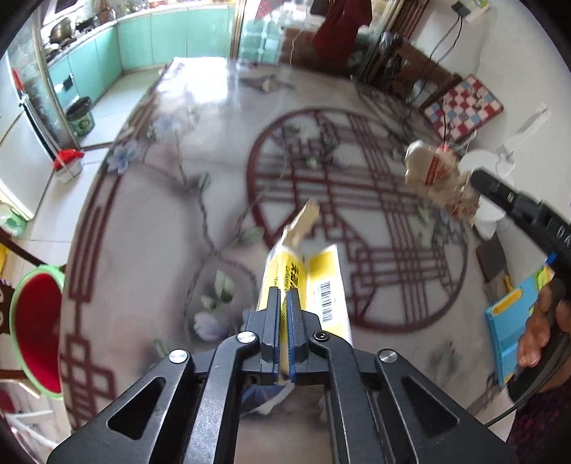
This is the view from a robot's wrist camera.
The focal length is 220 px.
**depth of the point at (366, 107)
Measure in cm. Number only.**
44.5

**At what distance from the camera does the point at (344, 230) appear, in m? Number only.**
0.269

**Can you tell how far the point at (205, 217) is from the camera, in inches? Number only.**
9.3

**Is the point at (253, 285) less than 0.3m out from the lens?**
Yes

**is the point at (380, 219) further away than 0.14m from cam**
Yes

